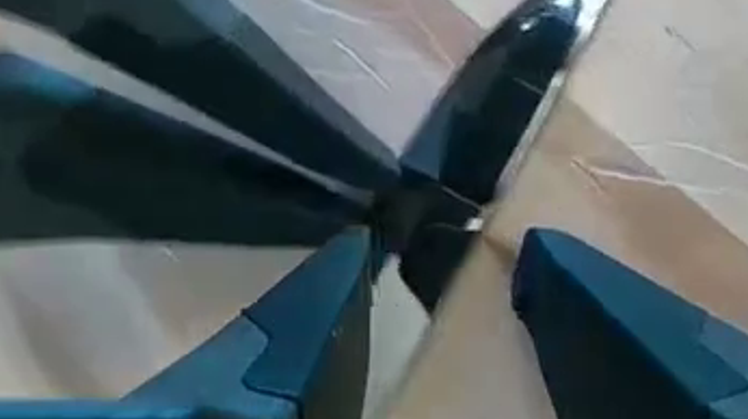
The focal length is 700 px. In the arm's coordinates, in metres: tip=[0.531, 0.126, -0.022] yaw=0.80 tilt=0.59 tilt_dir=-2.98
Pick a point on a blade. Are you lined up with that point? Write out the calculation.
Blade: pixel (493, 119)
Where the gripper would land: (466, 258)
Gap right in the image: about 0.011 m
Gap up in the image: about 0.022 m
Image right, in the arm's axes = (cos(yaw), sin(yaw)) = (cos(0.80), sin(0.80)) = (0.697, 0.717)
Image up, in the arm's axes = (-sin(yaw), cos(yaw)) = (-0.717, 0.697)
Move = gap right * image right + gap up * image up = 0.011 * (0.697, 0.717) + 0.022 * (-0.717, 0.697) = (-0.008, 0.023) m
Target = tip + move = (0.531, 0.126) + (-0.008, 0.023) = (0.523, 0.149) m
Length of the move = sqrt((-0.008)^2 + 0.023^2) = 0.024 m
Lined up (within 0.02 m)? 0.024 >= 0.02, so no
